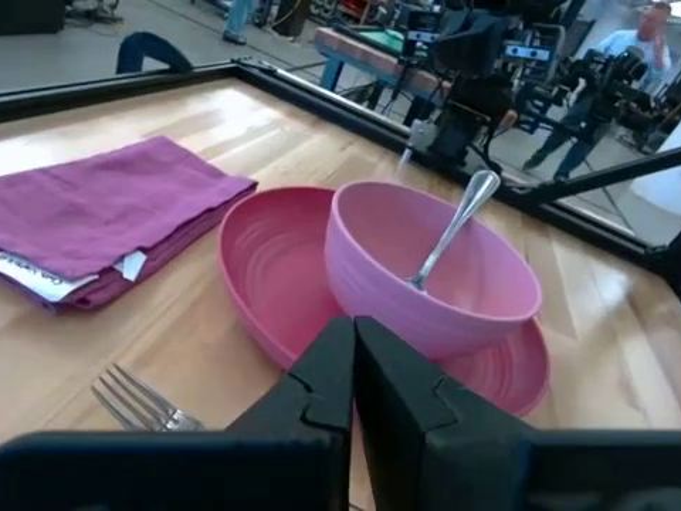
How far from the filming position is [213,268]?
335mm

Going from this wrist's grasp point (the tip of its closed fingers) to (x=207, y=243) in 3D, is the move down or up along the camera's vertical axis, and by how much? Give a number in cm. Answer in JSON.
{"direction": "up", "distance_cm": 2.9}

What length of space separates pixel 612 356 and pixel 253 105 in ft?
1.821

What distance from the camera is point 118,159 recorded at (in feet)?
1.254

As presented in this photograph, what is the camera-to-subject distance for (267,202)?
0.383 meters

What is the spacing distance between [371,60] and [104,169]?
163.1cm

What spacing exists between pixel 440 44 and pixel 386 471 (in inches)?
19.77

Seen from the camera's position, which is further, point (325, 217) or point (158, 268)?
point (325, 217)

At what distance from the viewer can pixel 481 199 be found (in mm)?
376

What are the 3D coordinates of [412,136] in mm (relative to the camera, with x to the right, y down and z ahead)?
(111, -185, 727)

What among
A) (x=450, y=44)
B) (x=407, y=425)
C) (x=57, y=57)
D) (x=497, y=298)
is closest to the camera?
(x=407, y=425)

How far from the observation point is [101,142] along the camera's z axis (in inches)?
16.69

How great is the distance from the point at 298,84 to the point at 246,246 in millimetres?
547

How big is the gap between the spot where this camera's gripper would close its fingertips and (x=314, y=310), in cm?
22.0

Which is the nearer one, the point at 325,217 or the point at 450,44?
the point at 325,217

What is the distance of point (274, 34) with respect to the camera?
14.037ft

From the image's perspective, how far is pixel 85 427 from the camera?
0.206 metres

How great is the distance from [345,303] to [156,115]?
1.205 feet

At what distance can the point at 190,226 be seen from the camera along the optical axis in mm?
349

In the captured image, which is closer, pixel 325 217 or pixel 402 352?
pixel 402 352

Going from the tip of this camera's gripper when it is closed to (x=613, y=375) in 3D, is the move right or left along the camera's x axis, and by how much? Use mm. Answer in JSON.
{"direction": "right", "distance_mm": 237}

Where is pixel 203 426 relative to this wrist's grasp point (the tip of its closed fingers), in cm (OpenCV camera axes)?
(-7.5, 6.7, 12.0)

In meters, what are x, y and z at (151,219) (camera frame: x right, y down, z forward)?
(-0.144, -0.027, 0.340)

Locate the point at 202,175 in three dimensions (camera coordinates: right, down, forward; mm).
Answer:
(-130, -75, 426)

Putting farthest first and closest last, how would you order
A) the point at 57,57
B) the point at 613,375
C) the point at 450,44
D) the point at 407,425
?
the point at 57,57, the point at 450,44, the point at 613,375, the point at 407,425

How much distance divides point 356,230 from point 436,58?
26.2 cm

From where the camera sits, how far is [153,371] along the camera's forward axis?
9.64 inches
